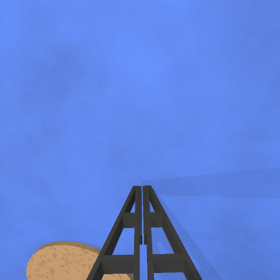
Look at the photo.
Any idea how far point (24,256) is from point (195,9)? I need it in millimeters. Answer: approx. 220 millimetres
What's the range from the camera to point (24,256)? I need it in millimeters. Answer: approx. 185 millimetres
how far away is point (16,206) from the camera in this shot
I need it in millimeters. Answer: approx. 164 millimetres
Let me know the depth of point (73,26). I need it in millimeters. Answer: approx. 108 millimetres
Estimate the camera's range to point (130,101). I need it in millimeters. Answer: approx. 116 millimetres
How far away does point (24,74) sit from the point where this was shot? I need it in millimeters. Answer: approx. 124 millimetres
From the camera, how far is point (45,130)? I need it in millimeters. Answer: approx. 134 millimetres
